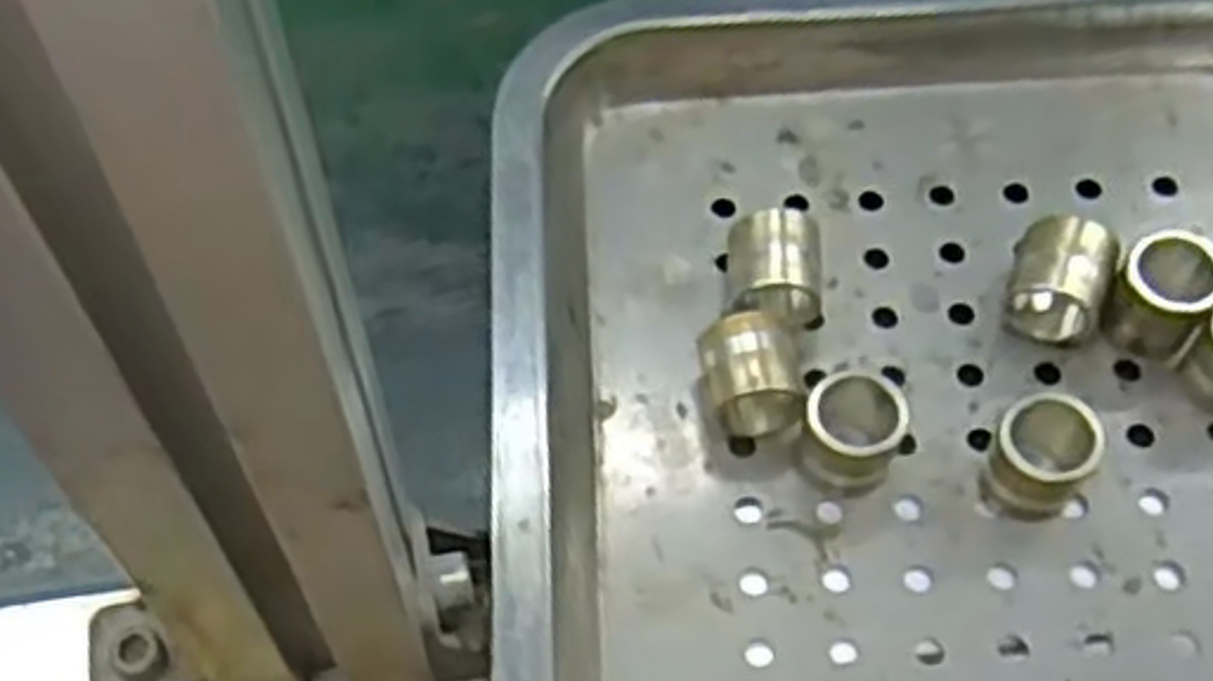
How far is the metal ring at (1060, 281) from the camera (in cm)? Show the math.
Edges: (1061, 213), (1061, 349)
Physical size ≈ 3.0 cm
Size in pixels = 349 − 213 = 136 px
Focal length ≈ 1450 px
Distance from the camera = focal length × physical size / size in pixels = 1450 × 3.0 / 136 = 32.0 cm
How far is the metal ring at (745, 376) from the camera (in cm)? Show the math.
Edges: (752, 308), (752, 445)
Physical size ≈ 2.9 cm
Size in pixels = 445 − 308 = 137 px
Distance from the camera = focal length × physical size / size in pixels = 1450 × 2.9 / 137 = 30.7 cm
